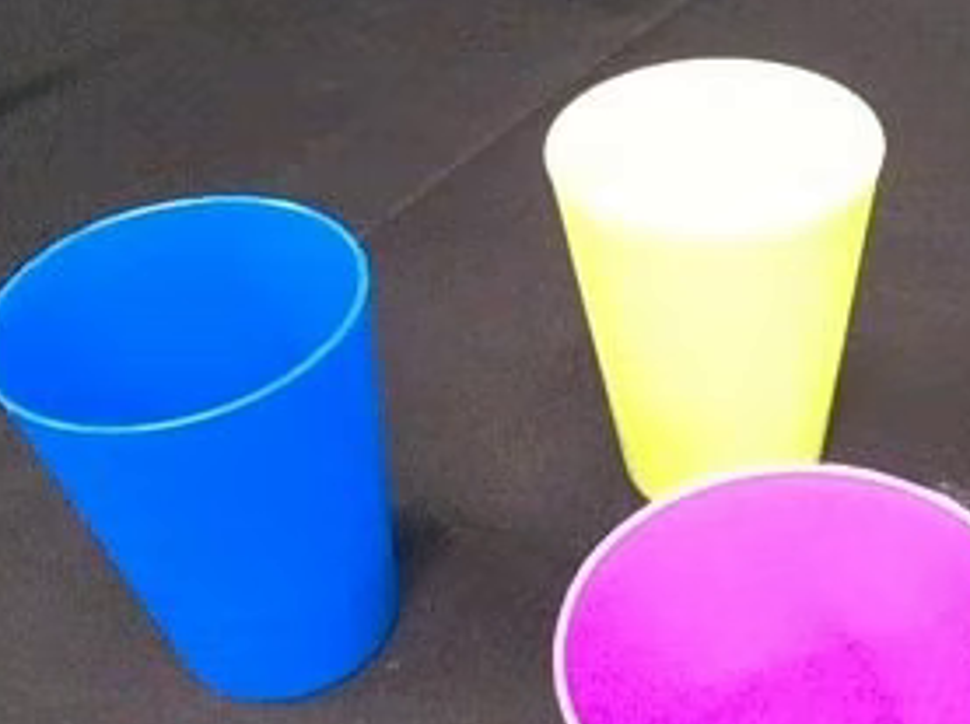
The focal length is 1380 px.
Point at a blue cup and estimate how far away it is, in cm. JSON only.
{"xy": [176, 355], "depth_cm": 26.4}
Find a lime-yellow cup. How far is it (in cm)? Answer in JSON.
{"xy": [716, 180], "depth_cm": 28.2}
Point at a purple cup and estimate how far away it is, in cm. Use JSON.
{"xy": [807, 662], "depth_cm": 21.8}
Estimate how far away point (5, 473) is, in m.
0.320
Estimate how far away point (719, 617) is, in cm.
20.9
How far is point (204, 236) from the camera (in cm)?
25.3
